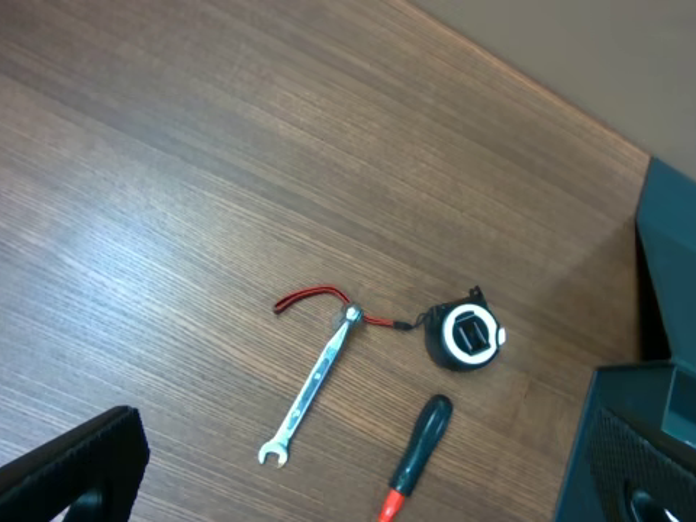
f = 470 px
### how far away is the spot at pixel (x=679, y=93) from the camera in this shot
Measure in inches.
~16.5 inches

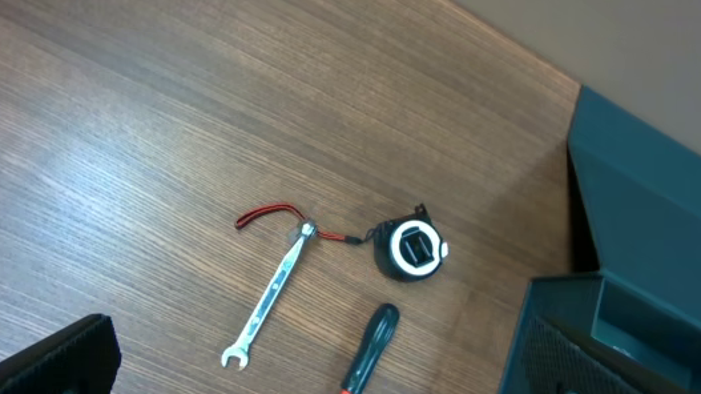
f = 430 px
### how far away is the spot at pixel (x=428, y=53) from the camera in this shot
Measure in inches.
~18.0 inches

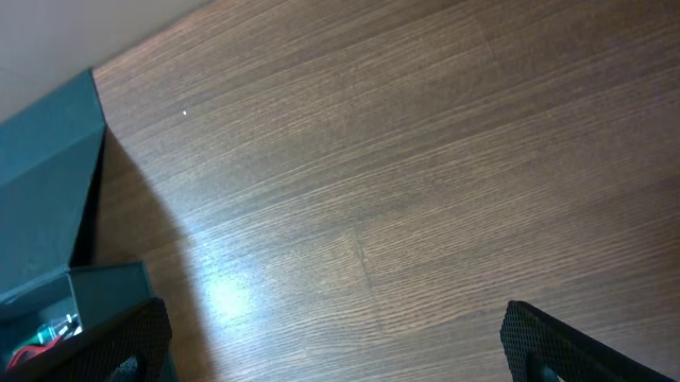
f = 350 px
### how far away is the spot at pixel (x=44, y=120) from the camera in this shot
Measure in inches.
~16.3 inches

